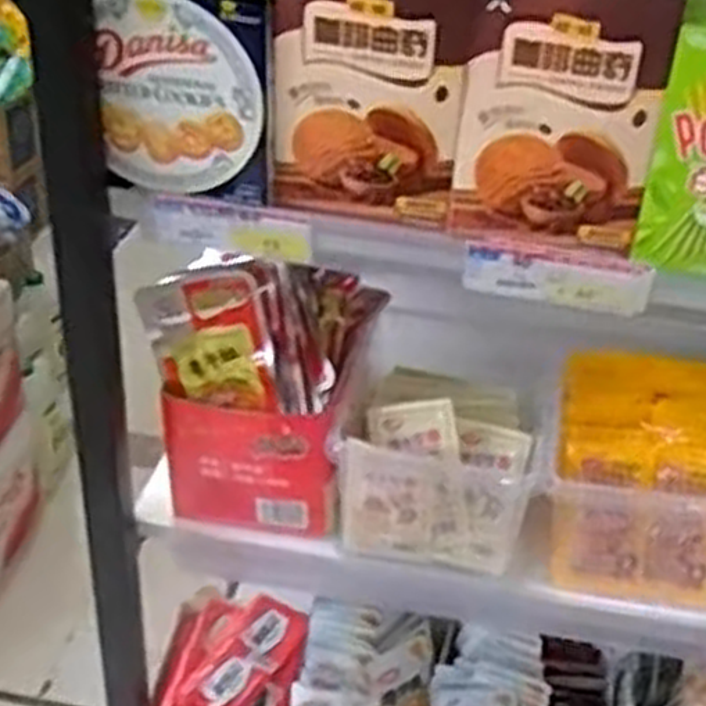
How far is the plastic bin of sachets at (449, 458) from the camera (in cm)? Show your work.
Edges: (436, 374), (436, 564)
Actual span ≈ 15.4 cm
Span in pixels = 564 - 374 = 190 px
Focal length ≈ 1100 px
Distance = focal length * actual span / span in pixels = 1100 * 15.4 / 190 = 89.2 cm
